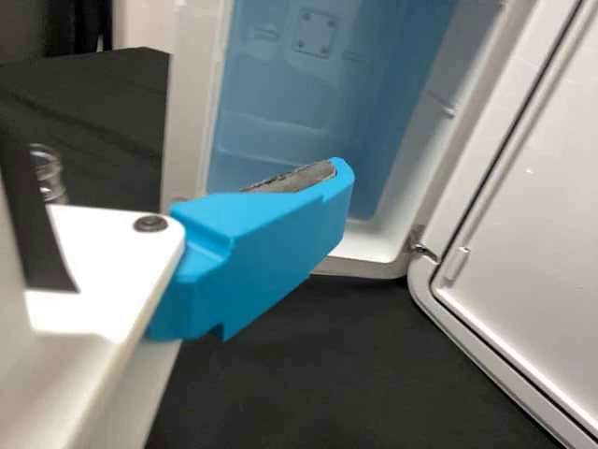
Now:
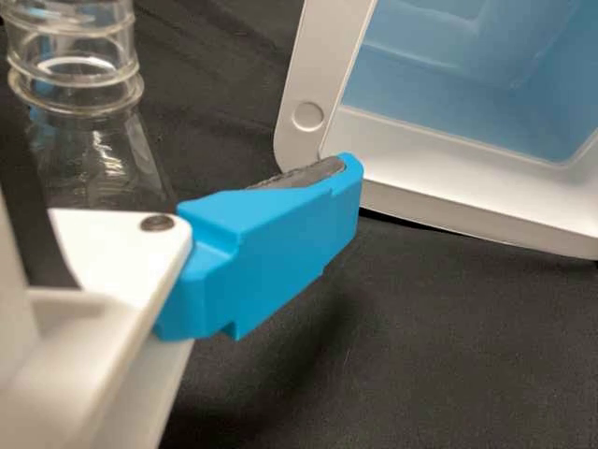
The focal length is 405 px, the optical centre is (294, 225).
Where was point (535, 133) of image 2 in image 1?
[355, 202]
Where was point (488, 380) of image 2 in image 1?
[308, 358]
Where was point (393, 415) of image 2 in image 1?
[241, 386]
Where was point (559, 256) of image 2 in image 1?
[372, 279]
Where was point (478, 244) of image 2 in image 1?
[315, 280]
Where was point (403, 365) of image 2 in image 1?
[251, 358]
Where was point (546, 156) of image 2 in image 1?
[359, 216]
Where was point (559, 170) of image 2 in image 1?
[367, 224]
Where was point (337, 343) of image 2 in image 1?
[207, 352]
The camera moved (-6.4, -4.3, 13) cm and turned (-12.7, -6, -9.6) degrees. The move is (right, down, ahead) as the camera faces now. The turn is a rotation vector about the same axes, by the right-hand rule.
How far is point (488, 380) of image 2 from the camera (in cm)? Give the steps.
Same point in image 1: (308, 358)
Lens distortion: small
Without the rotation = (308, 358) rotated by (12.7, 6, 9.6) degrees = (335, 269)
Disparity in x = 335 − 488 = -153 px
Pixels from centre = 335 − 294 = 41 px
Depth = (focal length × move right − pixels from centre × move ahead) ÷ disparity = (405 × (-6.4) − 41 × 13) ÷ (-153) = (-2592 − 533) ÷ (-153) = -3125 ÷ (-153) = 20.4 cm
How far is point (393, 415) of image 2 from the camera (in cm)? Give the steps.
Same point in image 1: (241, 386)
Lens distortion: small
Without the rotation = (241, 386) rotated by (12.7, 6, 9.6) degrees = (268, 281)
Disparity in y = 281 − 415 = -134 px
Pixels from centre = 281 − 225 = 56 px
Depth = (focal length × move down − pixels from centre × move ahead) ÷ disparity = (405 × (-4.3) − 56 × 13) ÷ (-134) = (-1741.5 − 728) ÷ (-134) = -2469.5 ÷ (-134) = 18.4 cm
